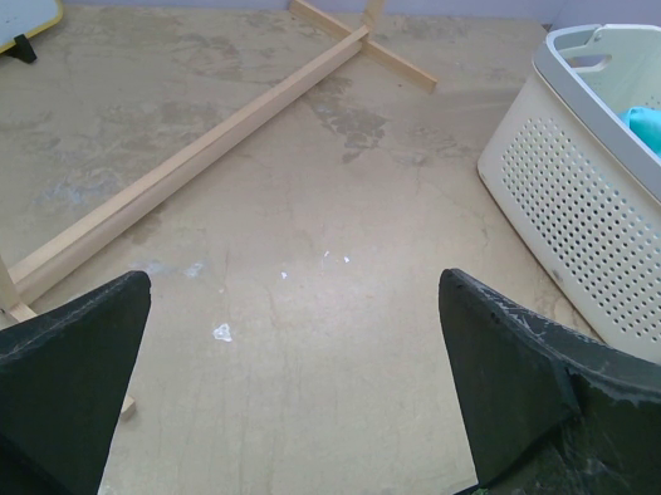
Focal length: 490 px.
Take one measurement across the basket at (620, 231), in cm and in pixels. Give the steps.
Real size ≈ 35.2 cm
Edges: (597, 25), (597, 332)
Size in pixels = 332 − 25 = 307 px
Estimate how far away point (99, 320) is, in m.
0.114
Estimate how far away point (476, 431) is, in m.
0.115
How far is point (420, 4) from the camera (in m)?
0.885
